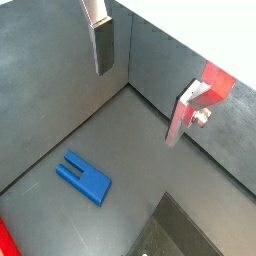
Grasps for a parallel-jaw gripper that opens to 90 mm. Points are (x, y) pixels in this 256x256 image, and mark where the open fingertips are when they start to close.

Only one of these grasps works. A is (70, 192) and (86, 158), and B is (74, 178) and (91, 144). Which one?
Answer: A

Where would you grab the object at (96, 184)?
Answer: [[73, 197], [93, 161]]

